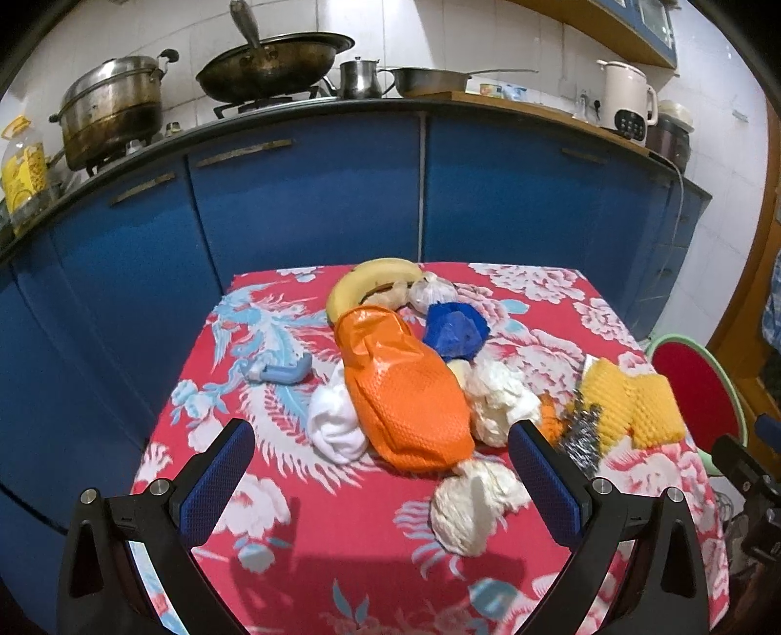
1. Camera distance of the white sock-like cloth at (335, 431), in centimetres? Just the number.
19.7
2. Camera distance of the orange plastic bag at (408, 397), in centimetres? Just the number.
18.3
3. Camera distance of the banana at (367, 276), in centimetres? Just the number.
35.9
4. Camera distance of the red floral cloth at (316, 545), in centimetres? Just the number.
16.1
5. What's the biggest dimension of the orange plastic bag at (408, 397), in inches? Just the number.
4.8
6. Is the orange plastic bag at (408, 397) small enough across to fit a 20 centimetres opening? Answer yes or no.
Yes
